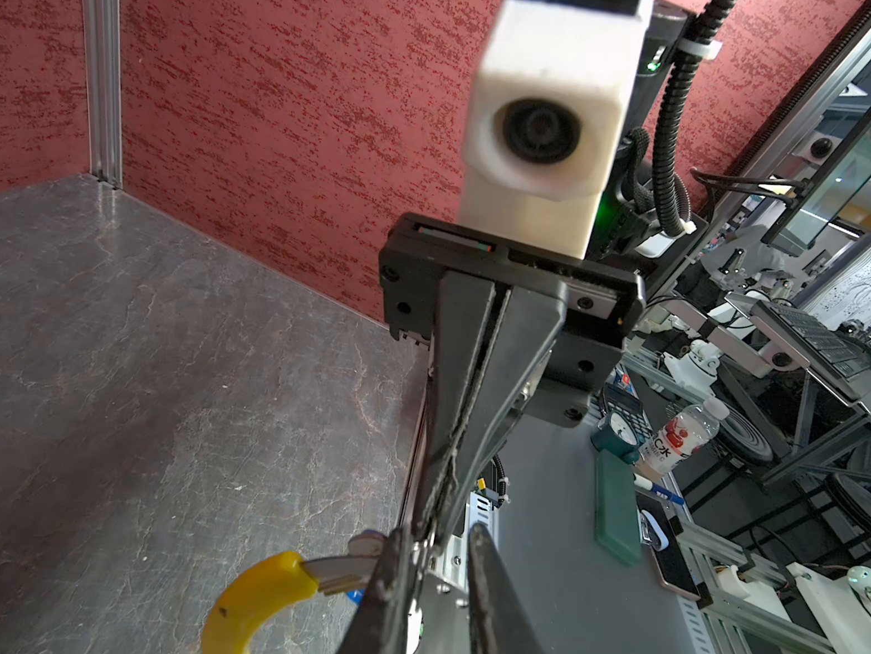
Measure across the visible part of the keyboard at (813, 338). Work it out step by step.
Actual size ~ 16.7 cm
Opposite edges: (762, 301), (859, 372)
Size in pixels = sqrt((859 - 762)**2 + (372 - 301)**2) = 120 px
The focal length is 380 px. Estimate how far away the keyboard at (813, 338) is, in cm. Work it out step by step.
Depth = focal length * actual size / size in pixels = 380 * 16.7 / 120 = 52.9 cm
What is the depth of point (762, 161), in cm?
57.6
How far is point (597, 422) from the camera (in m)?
0.805
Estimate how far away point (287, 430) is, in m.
0.499
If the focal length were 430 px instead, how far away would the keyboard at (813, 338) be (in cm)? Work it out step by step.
Depth = focal length * actual size / size in pixels = 430 * 16.7 / 120 = 59.8 cm
